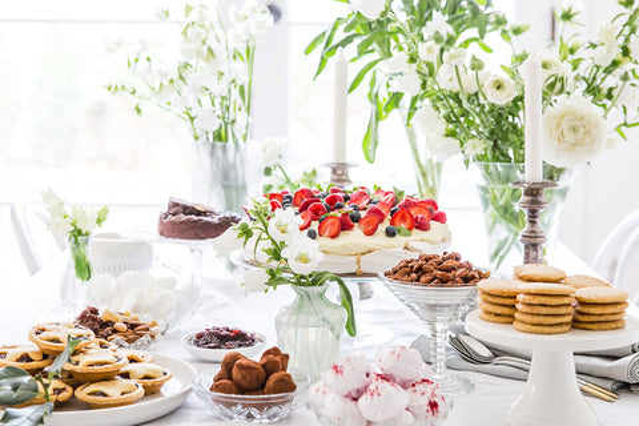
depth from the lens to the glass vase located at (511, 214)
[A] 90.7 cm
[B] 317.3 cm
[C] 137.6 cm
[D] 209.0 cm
D
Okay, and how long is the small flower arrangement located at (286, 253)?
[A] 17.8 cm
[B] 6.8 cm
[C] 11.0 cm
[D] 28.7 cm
A
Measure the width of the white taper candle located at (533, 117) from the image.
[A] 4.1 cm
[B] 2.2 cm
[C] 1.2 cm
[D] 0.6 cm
B
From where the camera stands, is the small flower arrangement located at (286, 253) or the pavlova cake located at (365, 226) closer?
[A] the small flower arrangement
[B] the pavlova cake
A
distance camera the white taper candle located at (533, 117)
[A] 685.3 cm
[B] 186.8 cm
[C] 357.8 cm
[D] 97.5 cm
B
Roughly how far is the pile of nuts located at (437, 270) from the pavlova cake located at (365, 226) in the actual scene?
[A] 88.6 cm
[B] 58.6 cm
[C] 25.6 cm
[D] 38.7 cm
C
